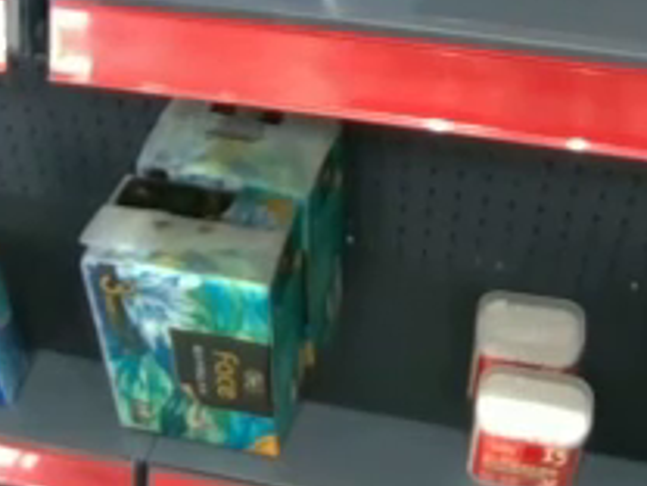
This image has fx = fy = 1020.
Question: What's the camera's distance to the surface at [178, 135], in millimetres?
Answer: About 763mm.

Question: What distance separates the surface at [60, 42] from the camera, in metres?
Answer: About 0.521m.

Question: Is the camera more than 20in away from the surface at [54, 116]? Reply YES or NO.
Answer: YES.

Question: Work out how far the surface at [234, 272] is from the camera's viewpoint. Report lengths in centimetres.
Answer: About 66.2cm.

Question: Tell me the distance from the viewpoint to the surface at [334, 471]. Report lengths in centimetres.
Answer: About 76.4cm.

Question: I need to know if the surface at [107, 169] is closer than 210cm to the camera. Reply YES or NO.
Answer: YES.

